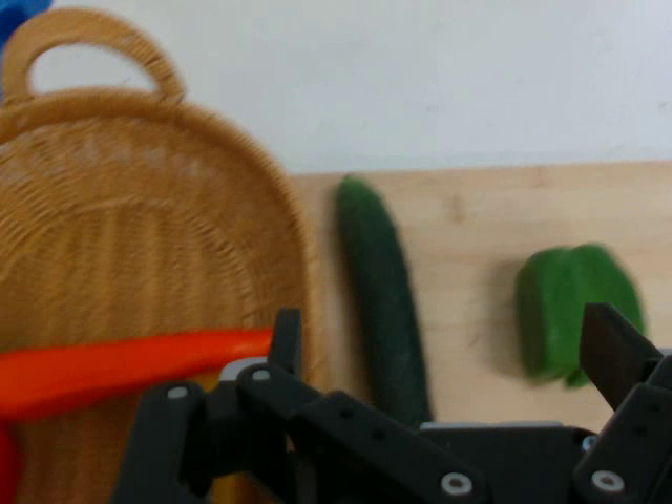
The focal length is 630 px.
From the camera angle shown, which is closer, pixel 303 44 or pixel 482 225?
pixel 482 225

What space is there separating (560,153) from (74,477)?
0.396 meters

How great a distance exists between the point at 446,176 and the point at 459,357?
13.4 cm

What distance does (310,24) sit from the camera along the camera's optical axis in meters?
0.513

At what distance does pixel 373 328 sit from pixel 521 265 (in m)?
0.121

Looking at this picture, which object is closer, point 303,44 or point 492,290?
point 492,290

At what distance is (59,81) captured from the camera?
48.7 centimetres

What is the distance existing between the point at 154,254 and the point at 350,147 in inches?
6.44

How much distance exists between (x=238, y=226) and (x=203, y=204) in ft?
0.102

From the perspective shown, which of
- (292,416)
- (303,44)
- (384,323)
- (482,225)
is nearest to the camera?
(292,416)

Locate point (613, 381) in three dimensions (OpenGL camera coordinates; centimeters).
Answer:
(7.1, -3.4, -16.5)

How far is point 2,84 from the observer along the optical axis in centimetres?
39.9

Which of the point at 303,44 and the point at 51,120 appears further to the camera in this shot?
the point at 303,44

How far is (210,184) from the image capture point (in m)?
0.428

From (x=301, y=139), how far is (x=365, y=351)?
0.180 meters

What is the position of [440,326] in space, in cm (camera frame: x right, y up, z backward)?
(6.8, -4.9, -41.5)

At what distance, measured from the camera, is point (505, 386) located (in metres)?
0.401

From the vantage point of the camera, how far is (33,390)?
0.355 m

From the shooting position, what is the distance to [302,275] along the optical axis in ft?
1.170

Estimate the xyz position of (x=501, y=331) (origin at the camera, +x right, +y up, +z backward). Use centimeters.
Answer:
(10.7, -5.2, -41.5)

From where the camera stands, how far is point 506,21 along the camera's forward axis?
0.518 m

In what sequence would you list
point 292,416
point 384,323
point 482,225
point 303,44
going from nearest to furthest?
point 292,416, point 384,323, point 482,225, point 303,44

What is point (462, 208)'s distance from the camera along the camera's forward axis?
451mm
